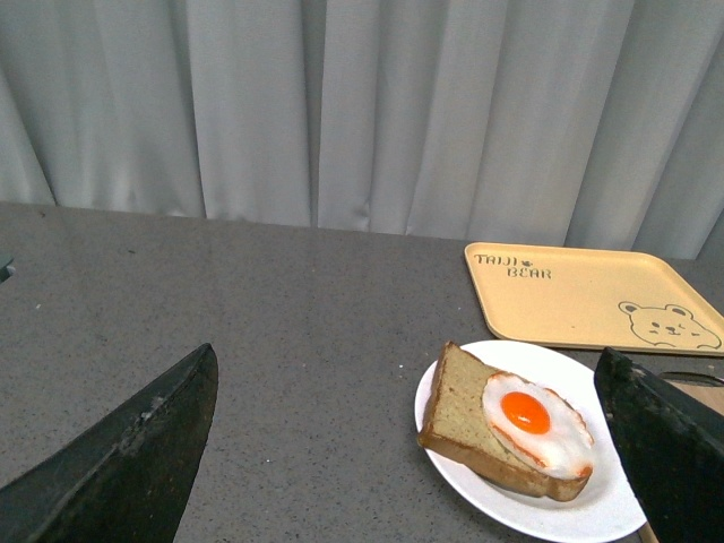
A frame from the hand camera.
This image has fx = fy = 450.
If the image were rotated a full 360 degrees, which side would the egg at (534, 423) be on, right or left?
Answer:
right
Is the statement 'the egg at (534, 423) is to the left of the gripper, as the camera sees it' false or true?
Answer:
false
